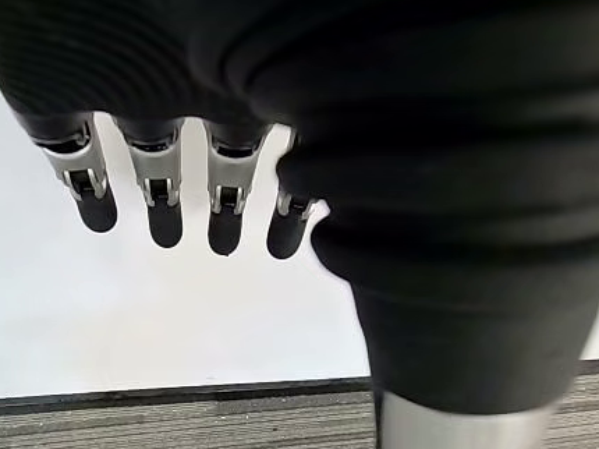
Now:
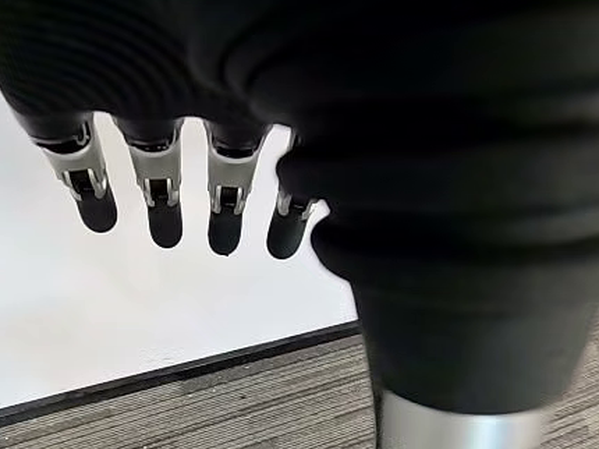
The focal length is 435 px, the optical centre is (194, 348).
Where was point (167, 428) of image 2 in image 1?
[195, 446]
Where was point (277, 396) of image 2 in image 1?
[310, 435]
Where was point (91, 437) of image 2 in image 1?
[120, 439]
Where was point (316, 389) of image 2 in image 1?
[350, 436]
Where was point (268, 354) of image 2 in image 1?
[307, 392]
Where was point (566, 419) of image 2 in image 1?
out of view
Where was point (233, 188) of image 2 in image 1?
on the gripper
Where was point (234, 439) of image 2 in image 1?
out of view
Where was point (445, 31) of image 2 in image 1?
on the gripper
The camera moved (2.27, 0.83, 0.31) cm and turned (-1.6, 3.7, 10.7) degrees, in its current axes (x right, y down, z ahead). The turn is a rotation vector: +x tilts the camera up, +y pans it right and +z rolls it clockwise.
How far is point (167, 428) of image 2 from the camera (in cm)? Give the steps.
Same point in image 1: (195, 446)
Lens distortion: small
Without the rotation = (195, 446) rotated by (1.6, -3.7, -10.7) degrees = (184, 434)
Shift in x = 184 - 167 = 17 px
Pixels from centre = 184 - 194 = -10 px
Depth = (focal length × move right - pixels from centre × move ahead) / shift = (435 × 2.27 - (-10) × 0.31) / 17 = (987.45 - (-3.1)) / 17 = 990.55 / 17 = 58.3 cm
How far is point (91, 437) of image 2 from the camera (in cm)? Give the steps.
Same point in image 1: (120, 439)
Lens distortion: small
Without the rotation = (120, 439) rotated by (1.6, -3.7, -10.7) degrees = (109, 442)
Shift in x = 109 - 91 = 18 px
Pixels from centre = 109 - 194 = -85 px
Depth = (focal length × move right - pixels from centre × move ahead) / shift = (435 × 2.27 - (-85) × 0.31) / 18 = (987.45 - (-26.35)) / 18 = 1013.8 / 18 = 56.3 cm
